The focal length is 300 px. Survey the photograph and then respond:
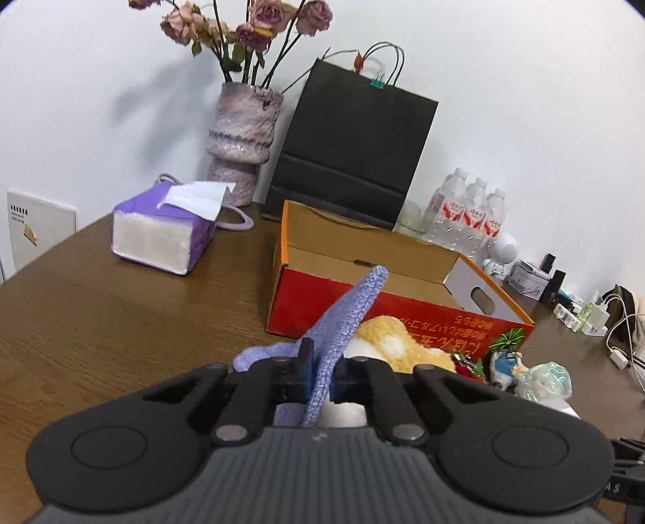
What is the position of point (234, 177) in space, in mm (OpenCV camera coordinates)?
(-167, -181, 547)

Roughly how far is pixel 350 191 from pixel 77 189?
2.509 ft

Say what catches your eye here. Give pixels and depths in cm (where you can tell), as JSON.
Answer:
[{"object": "purple tissue pack", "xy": [161, 230], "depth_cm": 28.3}, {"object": "purple cloth", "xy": [346, 319]}, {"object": "black paper bag", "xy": [347, 145], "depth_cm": 52.8}]

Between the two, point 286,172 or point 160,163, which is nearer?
point 286,172

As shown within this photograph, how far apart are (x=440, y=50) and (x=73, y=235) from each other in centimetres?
79.1

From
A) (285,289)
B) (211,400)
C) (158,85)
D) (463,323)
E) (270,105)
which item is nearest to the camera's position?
(211,400)

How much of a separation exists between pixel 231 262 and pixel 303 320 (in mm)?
157

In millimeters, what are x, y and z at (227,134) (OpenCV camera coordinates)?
(-171, -250, 490)

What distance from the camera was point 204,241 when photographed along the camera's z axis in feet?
1.17

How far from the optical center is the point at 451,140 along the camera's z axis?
0.61 metres

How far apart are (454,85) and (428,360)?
0.65 meters

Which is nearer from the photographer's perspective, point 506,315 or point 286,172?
point 506,315

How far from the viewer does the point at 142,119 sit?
573 millimetres

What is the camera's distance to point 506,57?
0.51 metres

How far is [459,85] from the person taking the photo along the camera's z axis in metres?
0.55

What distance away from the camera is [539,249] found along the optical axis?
2.421 ft

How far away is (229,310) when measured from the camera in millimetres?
288

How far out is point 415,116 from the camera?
0.50 metres
